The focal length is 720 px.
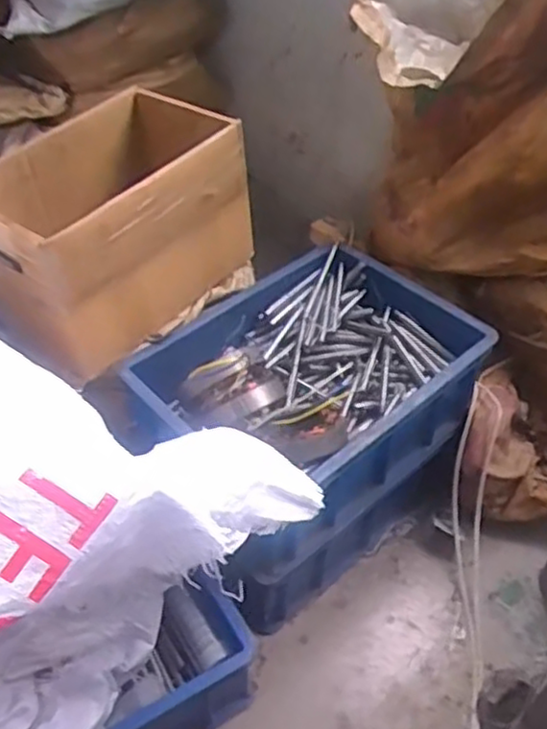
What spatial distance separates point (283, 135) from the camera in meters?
1.578

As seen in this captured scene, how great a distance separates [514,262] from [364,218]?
386mm

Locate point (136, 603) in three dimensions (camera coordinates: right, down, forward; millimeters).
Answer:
(-144, 252, 746)

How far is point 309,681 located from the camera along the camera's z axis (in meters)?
0.893

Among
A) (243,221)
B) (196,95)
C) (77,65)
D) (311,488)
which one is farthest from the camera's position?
(196,95)

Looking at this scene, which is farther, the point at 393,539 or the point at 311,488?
the point at 393,539

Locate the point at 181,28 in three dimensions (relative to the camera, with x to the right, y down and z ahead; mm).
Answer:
(-188, -690, 1497)

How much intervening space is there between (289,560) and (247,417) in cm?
17.5

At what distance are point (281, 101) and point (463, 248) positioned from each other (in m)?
0.664

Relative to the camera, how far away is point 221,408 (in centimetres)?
86.9

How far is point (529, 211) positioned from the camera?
3.332 feet

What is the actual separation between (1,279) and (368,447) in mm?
494

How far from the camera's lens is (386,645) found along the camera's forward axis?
93.6 cm

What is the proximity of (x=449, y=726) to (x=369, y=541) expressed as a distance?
0.264 metres

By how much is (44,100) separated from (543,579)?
4.039 feet

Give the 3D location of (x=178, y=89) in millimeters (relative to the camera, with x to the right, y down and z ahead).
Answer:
(-189, -542, 1435)

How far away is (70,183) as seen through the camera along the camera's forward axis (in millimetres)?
1002

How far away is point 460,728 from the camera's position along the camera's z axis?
862 millimetres

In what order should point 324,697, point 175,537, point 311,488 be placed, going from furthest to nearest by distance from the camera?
point 324,697, point 311,488, point 175,537

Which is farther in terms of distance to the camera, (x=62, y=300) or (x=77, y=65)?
(x=77, y=65)

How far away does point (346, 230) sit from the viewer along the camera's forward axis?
1.335 meters

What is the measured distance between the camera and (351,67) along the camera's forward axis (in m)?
1.406

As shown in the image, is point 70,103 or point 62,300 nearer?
point 62,300
